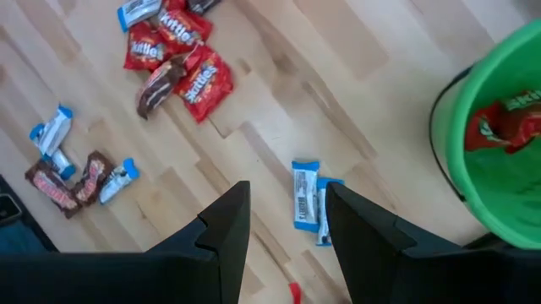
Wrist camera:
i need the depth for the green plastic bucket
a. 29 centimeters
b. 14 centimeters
a.
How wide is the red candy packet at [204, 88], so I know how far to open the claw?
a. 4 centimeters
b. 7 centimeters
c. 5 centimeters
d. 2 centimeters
b.
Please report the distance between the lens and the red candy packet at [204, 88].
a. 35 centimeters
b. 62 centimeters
a.
